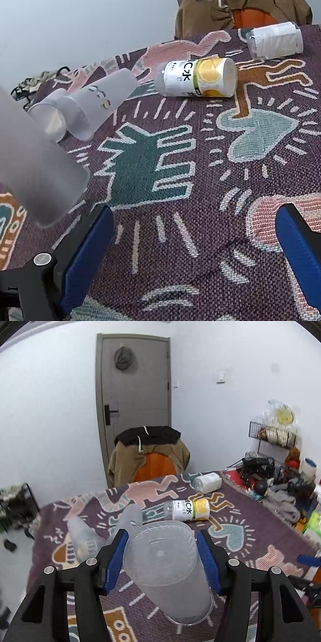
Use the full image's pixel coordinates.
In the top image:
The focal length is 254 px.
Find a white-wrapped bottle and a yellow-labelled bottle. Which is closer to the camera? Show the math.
White-wrapped bottle: at (276, 39), depth: about 42.9 cm
Yellow-labelled bottle: at (197, 78), depth: about 37.8 cm
Compare the depths: 37.8 < 42.9
Answer: yellow-labelled bottle
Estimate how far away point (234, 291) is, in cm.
17.9
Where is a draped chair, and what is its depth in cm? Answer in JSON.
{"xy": [242, 2], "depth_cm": 98.1}
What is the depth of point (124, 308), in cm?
18.5
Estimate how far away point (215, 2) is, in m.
0.993
